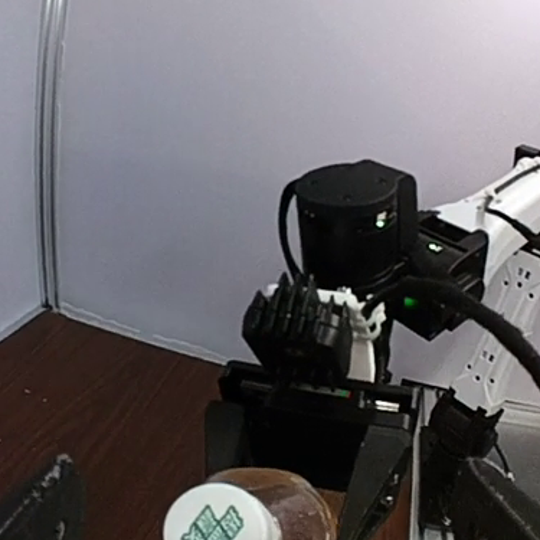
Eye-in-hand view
gripper right or left of the white cap @ [219, 527]? right
Is the bottle @ [252, 519] misaligned with the gripper by more than 1 cm, going by the line the gripper points along? Answer yes or no. yes
